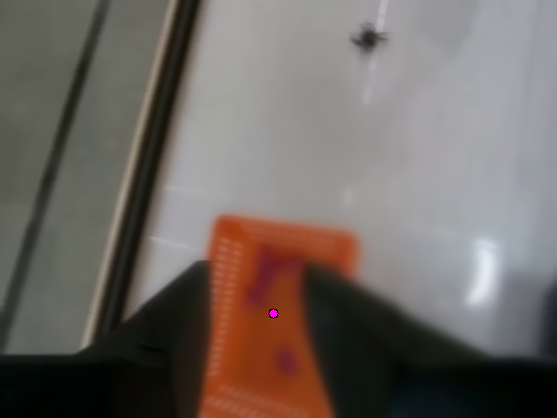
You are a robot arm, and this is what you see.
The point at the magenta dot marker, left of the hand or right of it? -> right
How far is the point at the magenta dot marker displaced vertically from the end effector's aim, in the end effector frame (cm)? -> 14.0 cm down
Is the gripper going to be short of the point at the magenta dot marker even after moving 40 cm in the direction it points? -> nope
